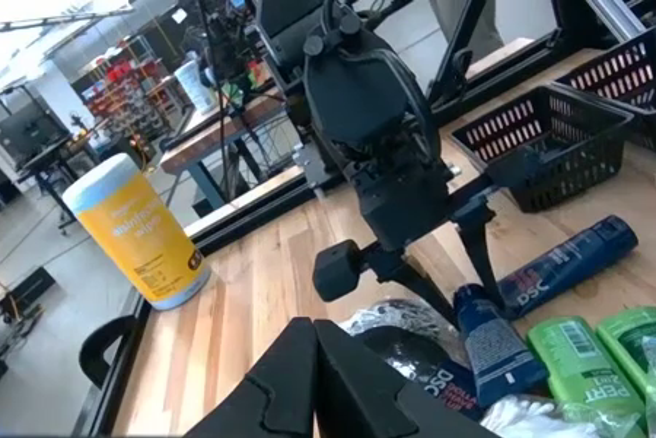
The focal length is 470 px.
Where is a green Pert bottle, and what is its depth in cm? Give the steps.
Location: (586, 380)
Edges: (565, 402), (616, 365)
Span in the image = √((616 - 565)² + (402 - 365)²) = 63 px
True span ≈ 3.7 cm
Distance = focal length × true span / span in the image = 470 × 3.7 / 63 = 27.6 cm
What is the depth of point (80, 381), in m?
2.810
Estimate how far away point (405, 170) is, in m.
0.312
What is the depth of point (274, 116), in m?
1.670
